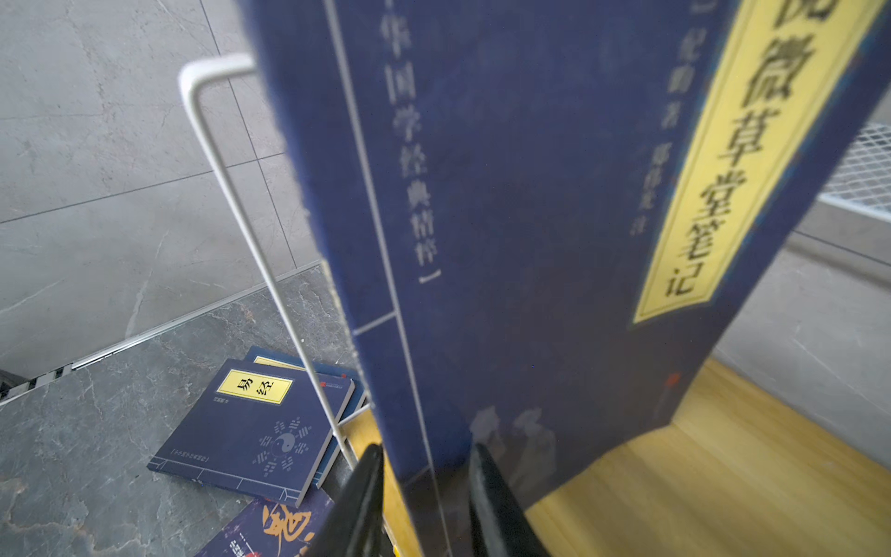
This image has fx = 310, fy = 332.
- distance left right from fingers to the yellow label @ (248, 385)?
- 22.9 cm left
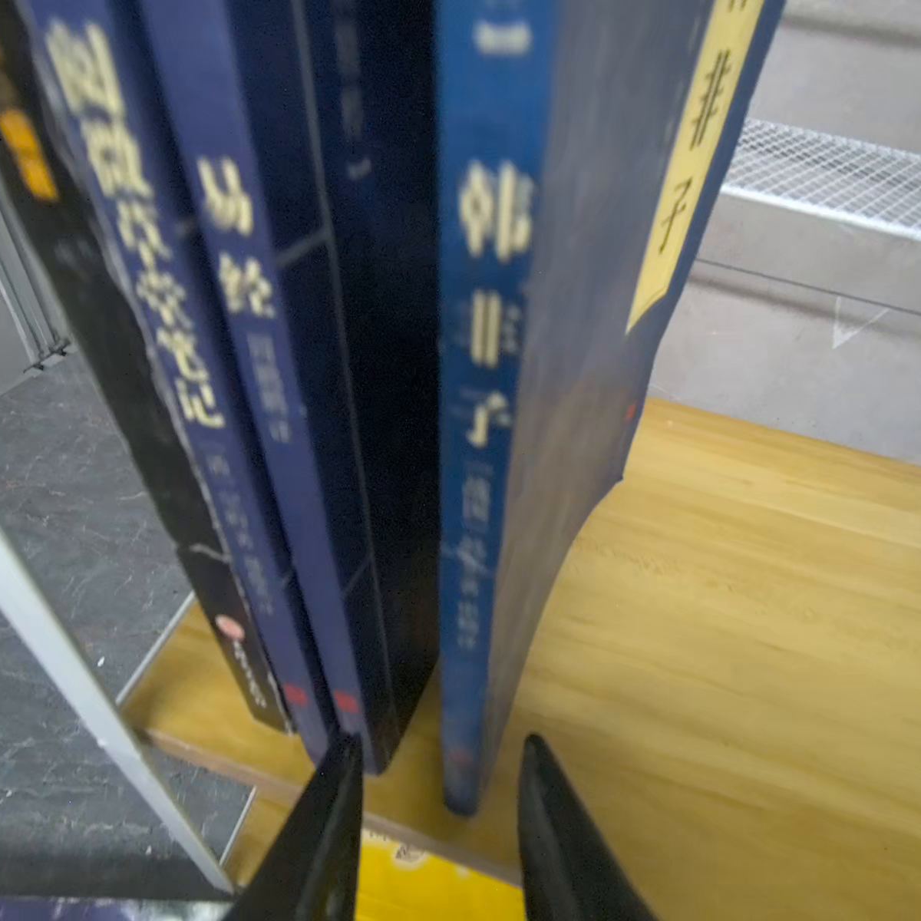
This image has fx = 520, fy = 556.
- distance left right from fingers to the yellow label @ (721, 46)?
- 5.0 cm right
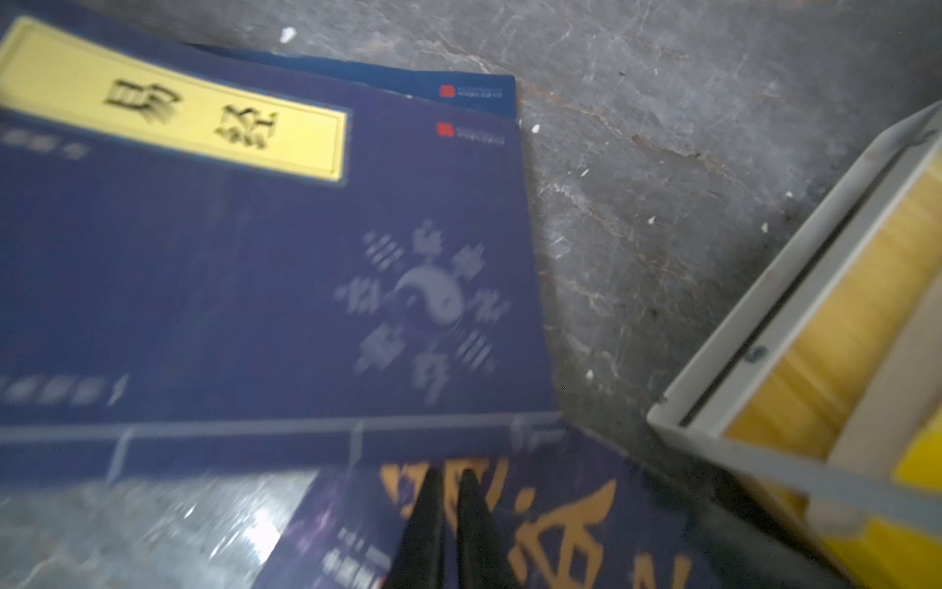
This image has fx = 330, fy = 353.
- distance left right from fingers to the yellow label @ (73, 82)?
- 12.5 cm left
